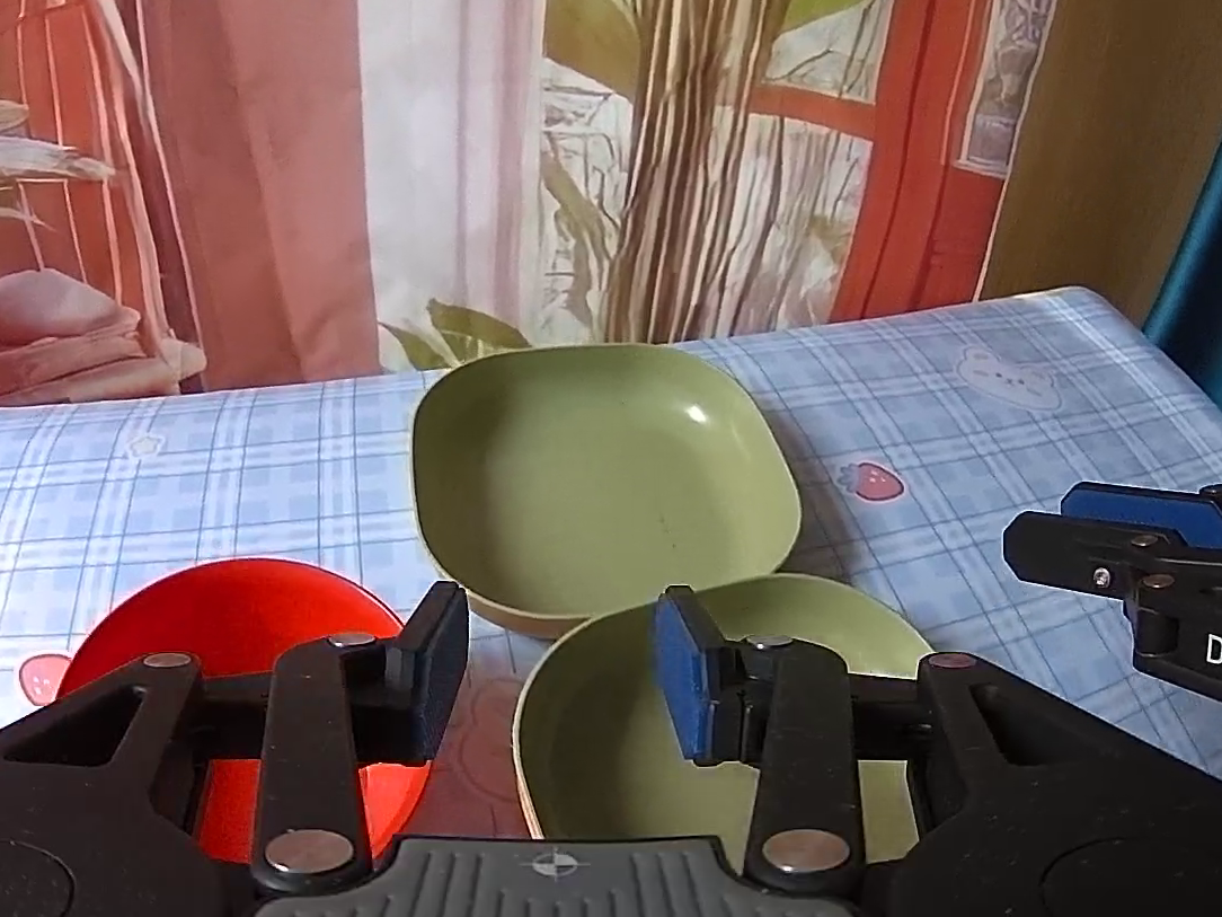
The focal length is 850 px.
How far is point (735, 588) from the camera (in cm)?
24.9
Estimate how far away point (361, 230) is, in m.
0.428
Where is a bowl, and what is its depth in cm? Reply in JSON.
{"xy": [237, 616], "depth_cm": 23.9}
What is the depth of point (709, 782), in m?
0.230
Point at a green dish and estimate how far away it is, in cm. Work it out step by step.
Pixel: (582, 478)
Opposite edges: (420, 525), (766, 423)
Size in the image = sqrt((766 - 420)^2 + (525 - 423)^2) = 361 px
True size ≈ 13.7 cm
Depth = focal length * true size / size in the image = 850 * 13.7 / 361 = 32.3 cm
